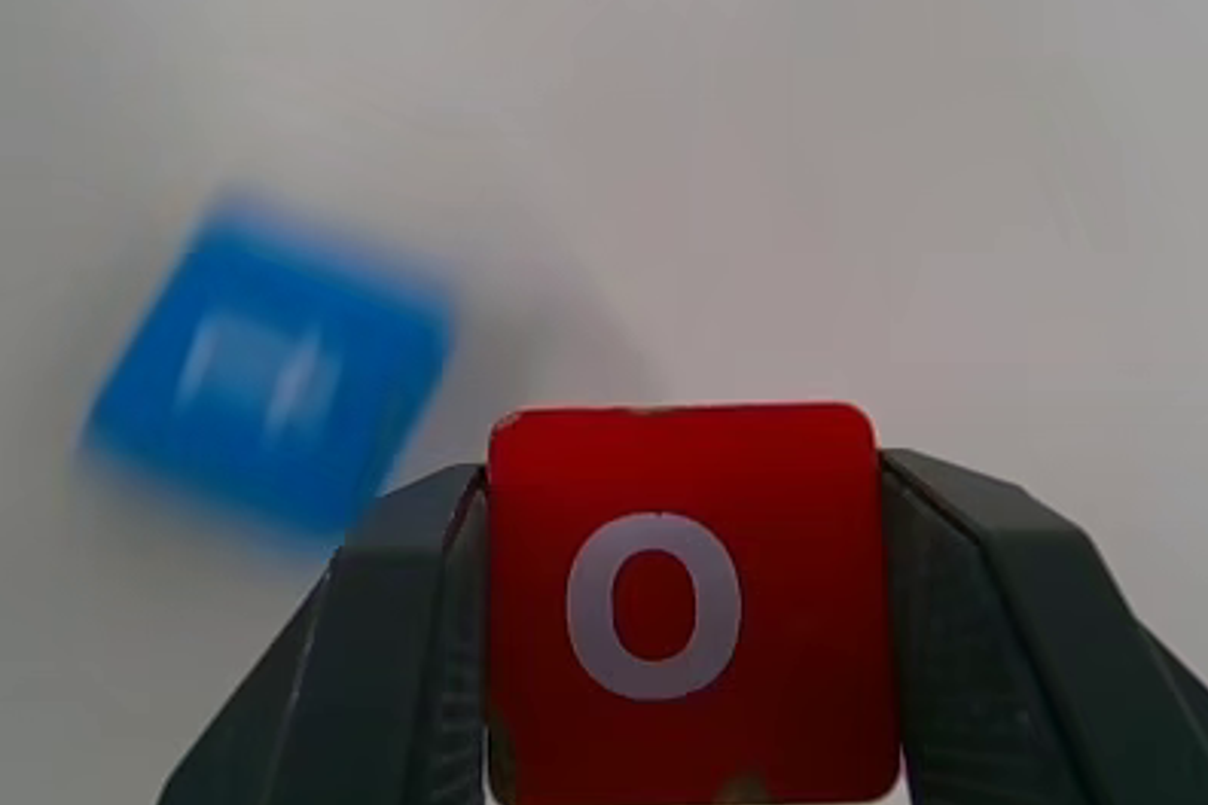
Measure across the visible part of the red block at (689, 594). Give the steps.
True span: about 3.1 cm
Edge pixels: (683, 410), (696, 804)
Span in pixels = sqrt((696 - 683)^2 + (804 - 410)^2) = 394 px
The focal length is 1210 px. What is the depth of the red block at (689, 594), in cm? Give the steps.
Distance = focal length * true span / span in pixels = 1210 * 3.1 / 394 = 9.5 cm
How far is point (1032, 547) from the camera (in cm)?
7.7
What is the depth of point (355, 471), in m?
0.143
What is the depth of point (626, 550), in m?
0.095
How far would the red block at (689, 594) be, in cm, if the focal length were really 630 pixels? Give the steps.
Distance = focal length * true span / span in pixels = 630 * 3.1 / 394 = 5.0 cm
